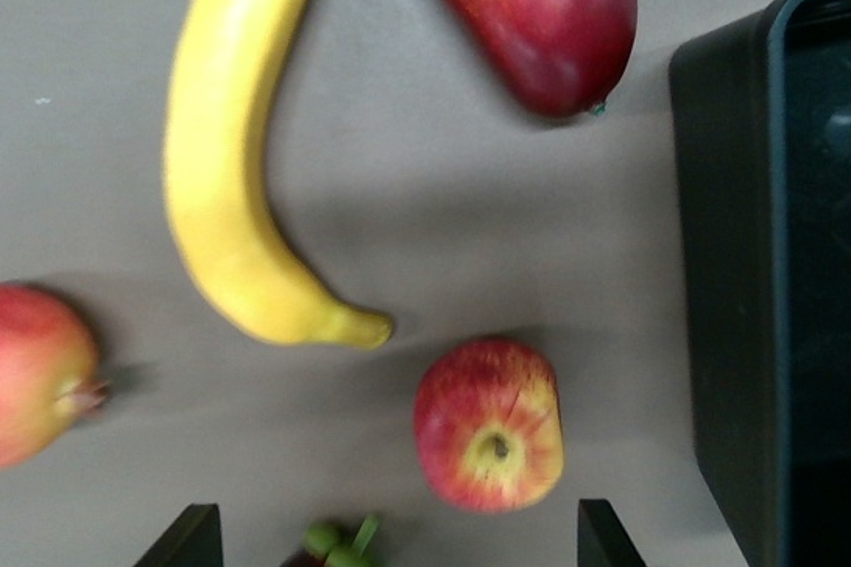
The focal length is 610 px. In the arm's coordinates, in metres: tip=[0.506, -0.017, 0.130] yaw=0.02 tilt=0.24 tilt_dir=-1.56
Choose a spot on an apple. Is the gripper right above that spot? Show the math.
Apple: at (488, 424)
Where the gripper would land: (419, 325)
Gap right in the picture ≈ 0.030 m
Gap up in the picture ≈ -0.019 m
Picture right, in the arm's axes = (cos(yaw), sin(yaw)) = (cos(0.02), sin(0.02)) = (1.000, 0.020)
Picture up, in the arm's axes = (-sin(yaw), cos(yaw)) = (-0.020, 1.000)
Move = gap right * picture right + gap up * picture up = 0.030 * (1.000, 0.020) + (-0.019) * (-0.020, 1.000) = (0.030, -0.018) m
Target = tip + move = (0.506, -0.017) + (0.030, -0.018) = (0.536, -0.035) m
Length of the move = sqrt(0.030^2 + (-0.018)^2) = 0.035 m
Lined up (within 0.02 m)? 0.035 >= 0.02, so no
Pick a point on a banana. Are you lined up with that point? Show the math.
Banana: at (234, 140)
Where the gripper would land: (419, 325)
Gap right in the picture ≈ -0.067 m
Gap up in the picture ≈ 0.091 m
Picture right, in the arm's axes = (cos(yaw), sin(yaw)) = (cos(0.02), sin(0.02)) = (1.000, 0.020)
Picture up, in the arm's axes = (-sin(yaw), cos(yaw)) = (-0.020, 1.000)
Move = gap right * picture right + gap up * picture up = -0.067 * (1.000, 0.020) + 0.091 * (-0.020, 1.000) = (-0.069, 0.090) m
Target = tip + move = (0.506, -0.017) + (-0.069, 0.090) = (0.437, 0.073) m
Length of the move = sqrt((-0.069)^2 + 0.090^2) = 0.113 m
Lined up (within 0.02 m)? 0.113 >= 0.02, so no
